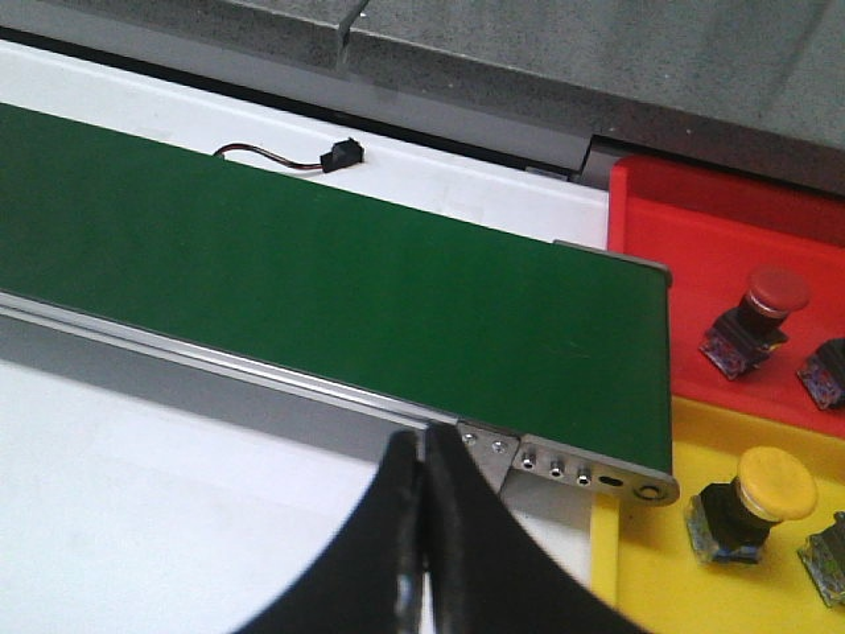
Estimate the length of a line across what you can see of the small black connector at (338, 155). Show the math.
True size ≈ 4.0 cm
Edge pixels: (320, 162), (362, 147)
Apparent size = √((362 - 320)² + (162 - 147)²) = 45 px
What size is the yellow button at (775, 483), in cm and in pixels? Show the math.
True size ≈ 3.6 cm
Edge pixels: (740, 483), (815, 483)
Apparent size = 815 - 740 = 75 px
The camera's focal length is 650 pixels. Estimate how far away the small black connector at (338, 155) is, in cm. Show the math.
Distance = focal length · true size / apparent size = 650 · 4.0 / 45 = 57.8 cm
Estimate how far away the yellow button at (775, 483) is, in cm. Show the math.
Distance = focal length · true size / apparent size = 650 · 3.6 / 75 = 31.2 cm
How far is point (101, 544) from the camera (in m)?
0.336
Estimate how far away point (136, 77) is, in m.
0.620
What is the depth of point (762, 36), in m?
0.625
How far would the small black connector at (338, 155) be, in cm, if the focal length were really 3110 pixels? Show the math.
Distance = focal length · true size / apparent size = 3110 · 4.0 / 45 = 276.4 cm
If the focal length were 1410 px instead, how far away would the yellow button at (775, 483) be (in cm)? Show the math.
Distance = focal length · true size / apparent size = 1410 · 3.6 / 75 = 67.7 cm
